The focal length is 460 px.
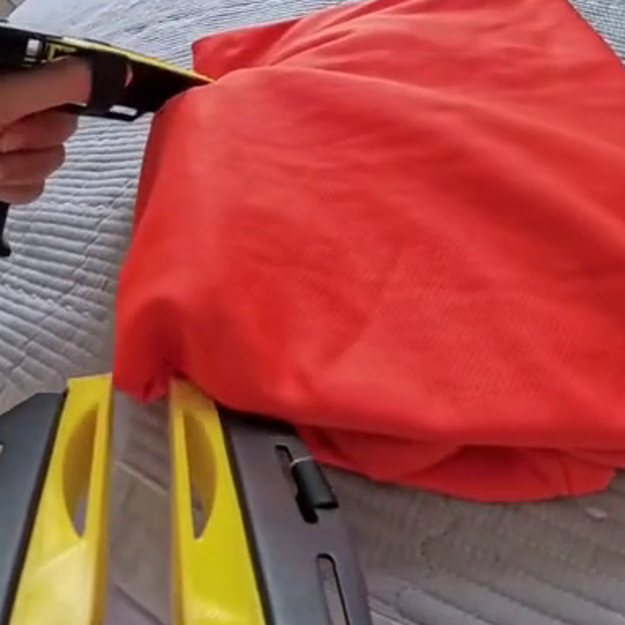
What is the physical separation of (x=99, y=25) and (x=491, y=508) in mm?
647

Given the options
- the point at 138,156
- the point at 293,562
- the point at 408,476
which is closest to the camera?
the point at 293,562

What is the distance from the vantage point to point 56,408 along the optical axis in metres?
0.09

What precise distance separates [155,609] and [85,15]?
75.8 centimetres

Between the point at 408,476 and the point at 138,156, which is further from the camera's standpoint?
the point at 138,156

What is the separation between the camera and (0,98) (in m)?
0.14

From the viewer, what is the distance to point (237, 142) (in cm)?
16.0

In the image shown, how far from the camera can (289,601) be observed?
63 millimetres

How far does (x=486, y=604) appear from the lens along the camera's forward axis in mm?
112

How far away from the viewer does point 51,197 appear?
265 millimetres

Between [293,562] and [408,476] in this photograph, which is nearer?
[293,562]

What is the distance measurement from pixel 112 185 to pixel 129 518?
0.20 meters

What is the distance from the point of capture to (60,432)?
82mm

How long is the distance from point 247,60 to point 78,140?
0.14m

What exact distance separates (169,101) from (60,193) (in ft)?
0.42

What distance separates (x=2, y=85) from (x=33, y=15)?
945mm

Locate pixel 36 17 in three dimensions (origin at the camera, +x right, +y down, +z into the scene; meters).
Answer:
(-0.495, -0.641, 0.724)

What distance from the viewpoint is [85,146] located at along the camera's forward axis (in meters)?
0.29

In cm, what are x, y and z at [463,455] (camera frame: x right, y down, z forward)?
(4.7, 4.0, 13.3)

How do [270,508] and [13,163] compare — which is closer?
[270,508]

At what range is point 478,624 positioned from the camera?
0.11 m

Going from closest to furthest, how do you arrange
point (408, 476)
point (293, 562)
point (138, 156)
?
point (293, 562) < point (408, 476) < point (138, 156)

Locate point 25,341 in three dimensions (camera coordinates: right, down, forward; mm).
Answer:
(-150, 13, 208)
